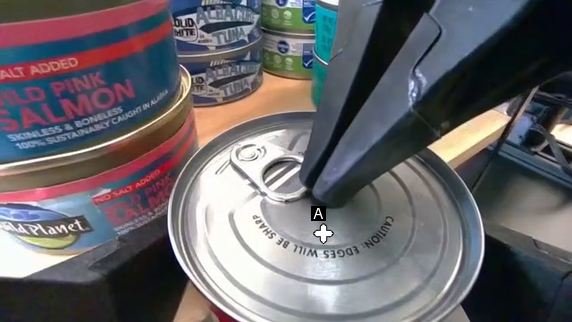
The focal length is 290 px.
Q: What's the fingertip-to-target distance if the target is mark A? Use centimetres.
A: 2.7 cm
